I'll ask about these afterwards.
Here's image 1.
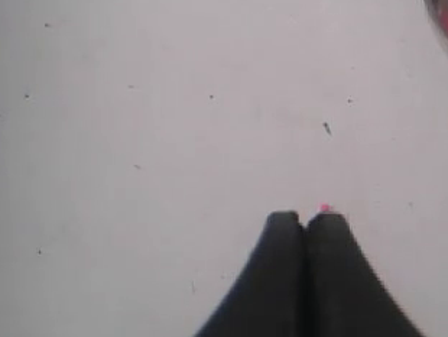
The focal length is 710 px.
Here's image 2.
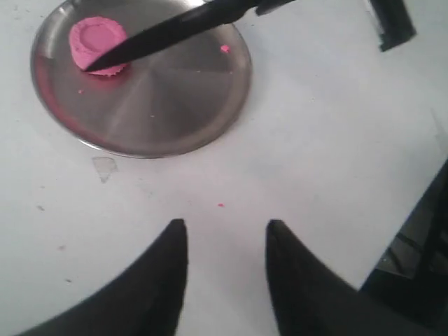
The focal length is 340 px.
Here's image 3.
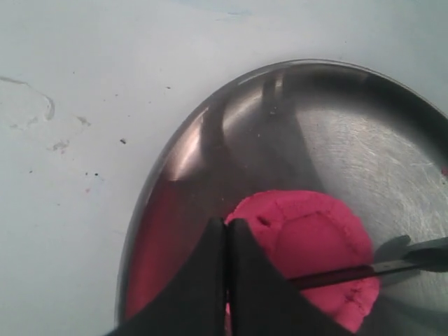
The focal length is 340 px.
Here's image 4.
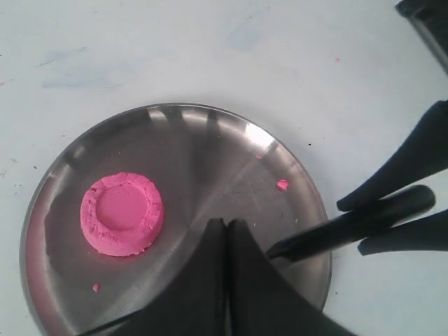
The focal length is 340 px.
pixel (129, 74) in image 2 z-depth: 43 cm
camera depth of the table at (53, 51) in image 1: 34 cm
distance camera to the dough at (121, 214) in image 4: 28 cm
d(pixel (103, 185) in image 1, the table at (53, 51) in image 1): 8 cm
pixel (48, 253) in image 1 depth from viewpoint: 27 cm
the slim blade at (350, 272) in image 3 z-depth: 14 cm
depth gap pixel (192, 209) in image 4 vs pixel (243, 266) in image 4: 24 cm
